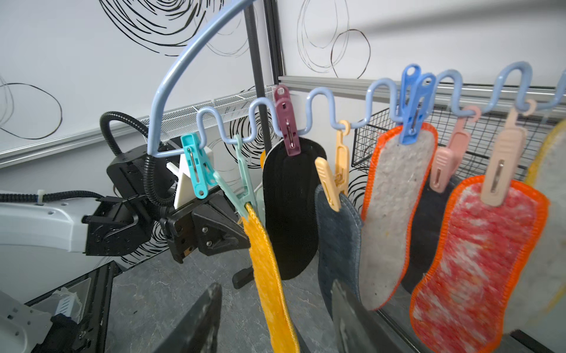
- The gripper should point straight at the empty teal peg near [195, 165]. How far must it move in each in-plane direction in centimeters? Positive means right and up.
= (-7.8, 1.3)
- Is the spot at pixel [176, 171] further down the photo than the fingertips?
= no
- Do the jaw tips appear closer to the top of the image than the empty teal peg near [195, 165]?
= no
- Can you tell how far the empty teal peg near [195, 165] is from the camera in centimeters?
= 18.5
